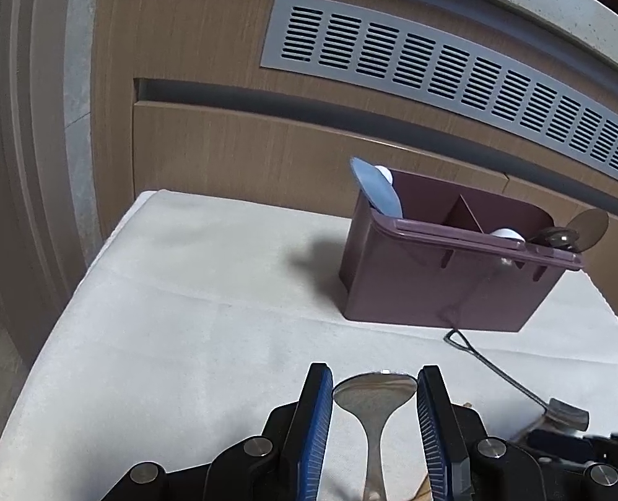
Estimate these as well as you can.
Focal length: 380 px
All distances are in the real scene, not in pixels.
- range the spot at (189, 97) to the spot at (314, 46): 145mm
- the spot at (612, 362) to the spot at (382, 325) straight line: 274mm
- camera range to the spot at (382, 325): 306mm
